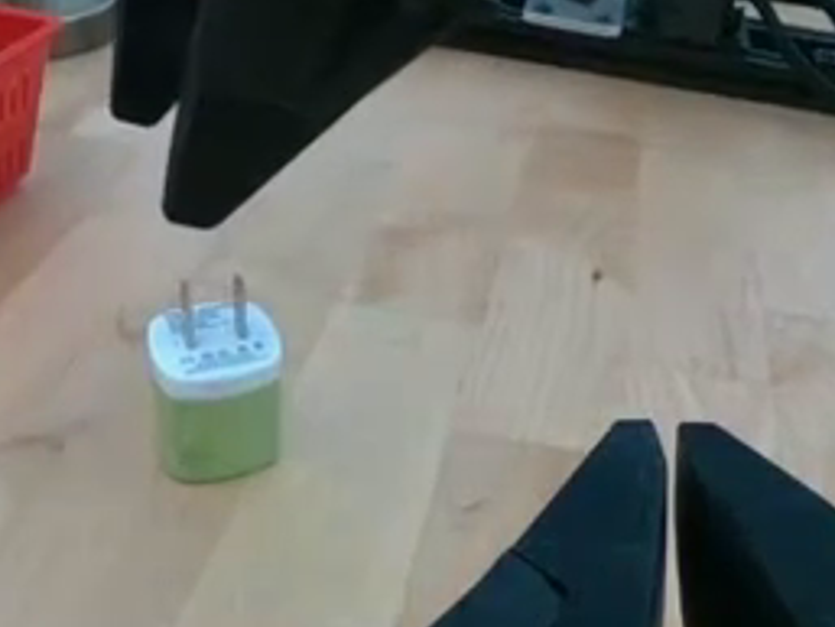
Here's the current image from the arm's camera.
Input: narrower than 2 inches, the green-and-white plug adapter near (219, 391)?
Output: yes
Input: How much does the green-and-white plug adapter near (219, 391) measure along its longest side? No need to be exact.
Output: Maybe 2 inches.
